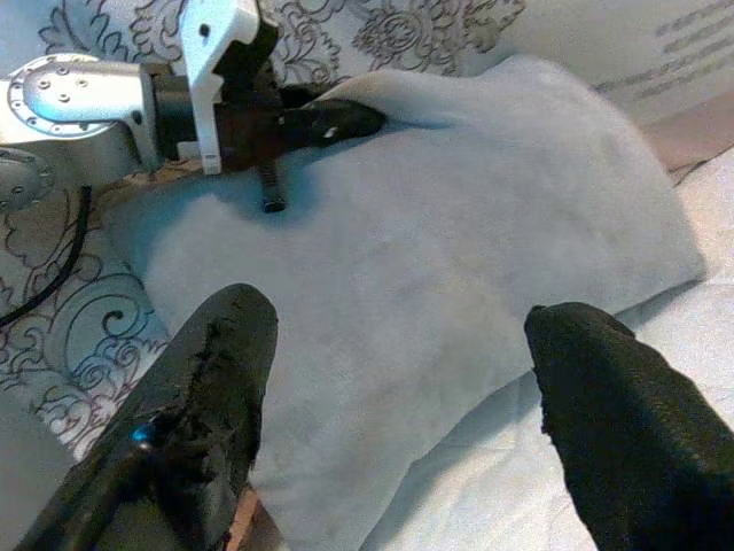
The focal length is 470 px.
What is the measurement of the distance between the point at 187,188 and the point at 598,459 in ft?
0.916

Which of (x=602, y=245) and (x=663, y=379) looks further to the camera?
(x=602, y=245)

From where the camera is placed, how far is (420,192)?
0.919ft

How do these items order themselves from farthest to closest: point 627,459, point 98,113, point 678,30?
point 678,30 > point 98,113 > point 627,459

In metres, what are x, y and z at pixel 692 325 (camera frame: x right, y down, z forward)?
(0.247, 0.039, 0.355)

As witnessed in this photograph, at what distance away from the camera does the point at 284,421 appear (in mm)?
234

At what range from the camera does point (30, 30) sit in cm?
28.1

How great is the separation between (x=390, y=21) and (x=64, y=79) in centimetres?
22.7

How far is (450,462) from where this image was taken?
1.013 feet

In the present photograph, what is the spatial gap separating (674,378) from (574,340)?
0.055ft

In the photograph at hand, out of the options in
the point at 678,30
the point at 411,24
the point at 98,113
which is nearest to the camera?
the point at 98,113

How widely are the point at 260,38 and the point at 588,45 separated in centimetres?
35.1

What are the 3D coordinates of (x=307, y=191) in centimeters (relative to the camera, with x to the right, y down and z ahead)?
(-3.4, -5.0, 28.5)

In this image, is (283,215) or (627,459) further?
(283,215)

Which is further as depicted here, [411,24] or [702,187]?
[702,187]

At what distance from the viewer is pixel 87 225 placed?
0.291m

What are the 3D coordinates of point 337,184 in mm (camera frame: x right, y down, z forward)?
(-16, -54, 284)

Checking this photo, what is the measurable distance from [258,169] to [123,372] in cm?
15.4

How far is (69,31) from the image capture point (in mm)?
287

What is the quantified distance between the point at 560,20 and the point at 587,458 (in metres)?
0.446

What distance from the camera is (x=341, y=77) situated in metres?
0.348

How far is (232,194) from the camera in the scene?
0.289 meters

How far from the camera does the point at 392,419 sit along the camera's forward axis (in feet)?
0.788
